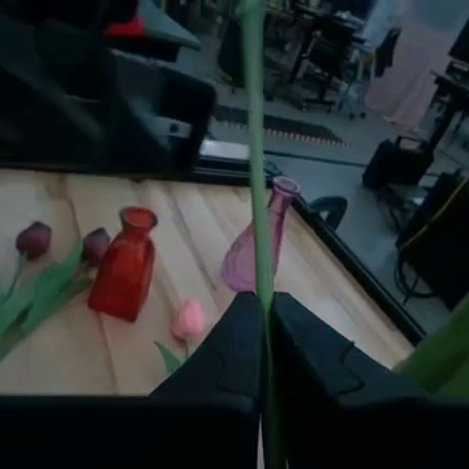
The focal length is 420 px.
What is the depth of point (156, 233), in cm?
56.7
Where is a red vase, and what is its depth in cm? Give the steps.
Location: (124, 272)
Edge pixels: (111, 314), (148, 210)
Size in the image = sqrt((148 - 111)^2 + (314 - 210)^2) = 110 px
Actual size ≈ 11.4 cm
Distance from the camera = focal length * actual size / size in the image = 420 * 11.4 / 110 = 43.5 cm
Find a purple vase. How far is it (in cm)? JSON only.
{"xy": [240, 258], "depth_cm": 51.8}
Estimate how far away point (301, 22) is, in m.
4.63
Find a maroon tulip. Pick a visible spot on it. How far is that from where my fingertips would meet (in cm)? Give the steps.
Where the fingertips would meet: at (266, 308), depth ≈ 10.9 cm
Maroon tulip: at (34, 236), depth ≈ 45.2 cm
Ahead = object depth - fingertip depth = 45.2 - 10.9 = 34.3 cm
Right of the fingertips ≈ -21.5 cm
Down from the fingertips ≈ -1.9 cm
Total distance = sqrt(ahead^2 + right^2 + down^2) = sqrt(34.3^2 + (-21.5)^2 + (-1.9)^2) = 40.5 cm
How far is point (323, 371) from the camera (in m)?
0.07
